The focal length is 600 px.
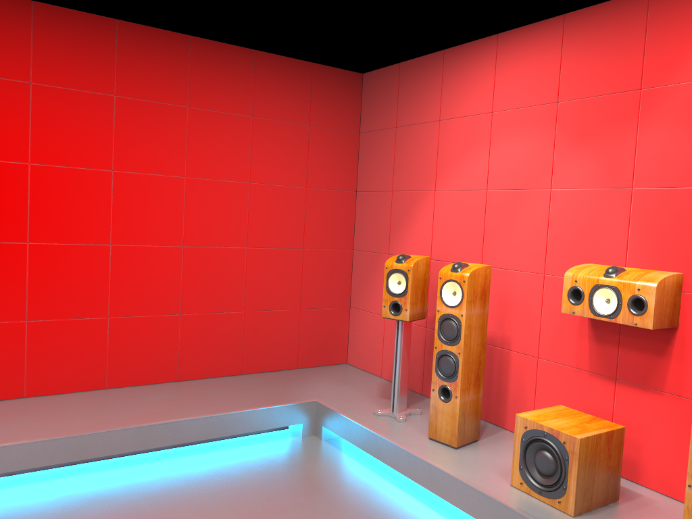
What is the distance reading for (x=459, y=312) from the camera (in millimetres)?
3351

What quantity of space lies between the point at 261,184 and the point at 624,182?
8.57ft

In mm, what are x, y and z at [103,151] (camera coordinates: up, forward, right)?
(719, 3996, -1620)

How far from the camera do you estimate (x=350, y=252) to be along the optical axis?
517 centimetres

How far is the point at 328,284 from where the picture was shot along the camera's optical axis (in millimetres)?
5075

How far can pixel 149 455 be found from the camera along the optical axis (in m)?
3.67

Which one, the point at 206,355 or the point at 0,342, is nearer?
the point at 0,342

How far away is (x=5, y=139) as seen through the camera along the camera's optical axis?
368cm

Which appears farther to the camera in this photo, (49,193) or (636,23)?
(49,193)

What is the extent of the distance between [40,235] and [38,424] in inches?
46.6

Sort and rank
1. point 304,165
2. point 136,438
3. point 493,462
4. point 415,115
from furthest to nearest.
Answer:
point 304,165 → point 415,115 → point 136,438 → point 493,462

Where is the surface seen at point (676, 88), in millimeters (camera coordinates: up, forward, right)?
(825, 2897, 1599)

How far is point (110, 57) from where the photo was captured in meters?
3.97

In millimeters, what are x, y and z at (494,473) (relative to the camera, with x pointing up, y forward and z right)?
(-1100, 3083, 763)

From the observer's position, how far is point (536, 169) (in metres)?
3.58

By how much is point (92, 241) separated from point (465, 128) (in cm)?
263

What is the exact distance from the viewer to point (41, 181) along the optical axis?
12.5 ft

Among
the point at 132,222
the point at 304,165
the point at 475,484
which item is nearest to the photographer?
the point at 475,484

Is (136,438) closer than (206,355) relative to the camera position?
Yes

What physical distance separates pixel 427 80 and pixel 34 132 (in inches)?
106

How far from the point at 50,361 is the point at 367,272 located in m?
2.44

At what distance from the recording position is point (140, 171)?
4140mm

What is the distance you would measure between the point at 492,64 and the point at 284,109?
65.2 inches
